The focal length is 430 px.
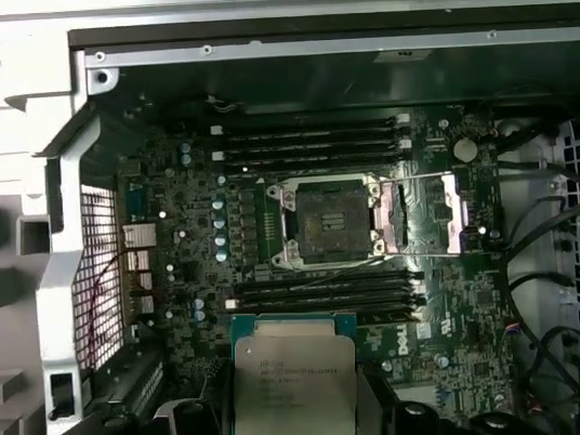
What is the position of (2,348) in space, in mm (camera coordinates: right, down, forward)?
(-238, 109, 343)

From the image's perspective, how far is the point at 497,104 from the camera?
1.232ft

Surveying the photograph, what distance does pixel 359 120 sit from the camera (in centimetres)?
35.2

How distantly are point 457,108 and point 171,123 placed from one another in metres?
0.24

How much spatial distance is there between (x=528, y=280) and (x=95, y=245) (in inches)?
13.72

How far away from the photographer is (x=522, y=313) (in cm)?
38.0

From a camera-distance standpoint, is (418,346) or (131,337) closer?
(131,337)

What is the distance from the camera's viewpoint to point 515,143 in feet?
1.23

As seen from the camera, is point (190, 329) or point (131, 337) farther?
point (190, 329)

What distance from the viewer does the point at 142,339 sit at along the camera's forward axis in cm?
32.4

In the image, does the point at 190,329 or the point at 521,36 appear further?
the point at 190,329

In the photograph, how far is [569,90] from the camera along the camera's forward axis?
34.6 centimetres

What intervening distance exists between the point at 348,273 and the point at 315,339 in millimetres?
202

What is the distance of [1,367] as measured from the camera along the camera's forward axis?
1.124 ft

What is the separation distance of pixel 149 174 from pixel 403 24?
22.2 centimetres

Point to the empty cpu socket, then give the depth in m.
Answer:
[333,220], 0.350 m

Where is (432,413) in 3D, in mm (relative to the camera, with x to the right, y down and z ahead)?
(36, 49, 110)

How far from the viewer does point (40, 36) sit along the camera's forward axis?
0.19 metres
